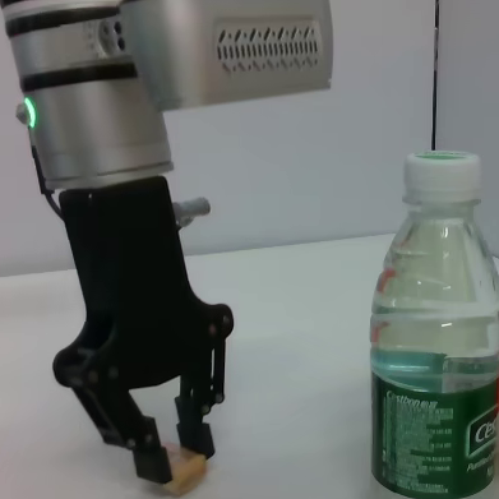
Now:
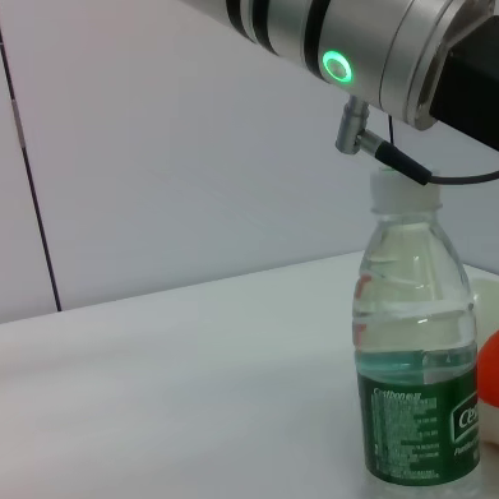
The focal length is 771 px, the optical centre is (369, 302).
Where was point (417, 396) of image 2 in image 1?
[433, 404]
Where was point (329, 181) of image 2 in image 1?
[366, 162]
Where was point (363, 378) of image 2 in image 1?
[376, 378]
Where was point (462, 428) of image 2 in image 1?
[478, 442]
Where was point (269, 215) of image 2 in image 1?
[302, 191]
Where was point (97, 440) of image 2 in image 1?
hidden
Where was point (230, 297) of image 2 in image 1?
[253, 273]
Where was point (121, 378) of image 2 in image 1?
hidden
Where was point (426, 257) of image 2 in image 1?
[457, 255]
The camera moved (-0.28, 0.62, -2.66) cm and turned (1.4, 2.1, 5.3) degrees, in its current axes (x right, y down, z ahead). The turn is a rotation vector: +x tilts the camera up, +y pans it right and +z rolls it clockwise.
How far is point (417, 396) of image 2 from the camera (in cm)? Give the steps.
Same point in image 1: (433, 404)
Lens distortion: small
With the camera's turn undone = (433, 404) rotated by (-1.4, -2.1, -5.3) degrees = (415, 418)
Shift in y = 418 − 396 = 22 px
Pixels from centre = 418 − 302 = 116 px
Depth = (focal length × move down − pixels from centre × move ahead) / shift = (771 × 0.62 − 116 × (-2.66)) / 22 = (478.02 − (-308.56)) / 22 = 786.58 / 22 = 35.8 cm
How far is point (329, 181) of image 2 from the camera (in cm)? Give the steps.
Same point in image 1: (366, 162)
Lens distortion: small
With the camera's turn undone = (366, 162) rotated by (-1.4, -2.1, -5.3) degrees = (326, 183)
Shift in x = 326 − 329 = -3 px, too small to triangulate
Depth by eye ≈ 91.1 cm
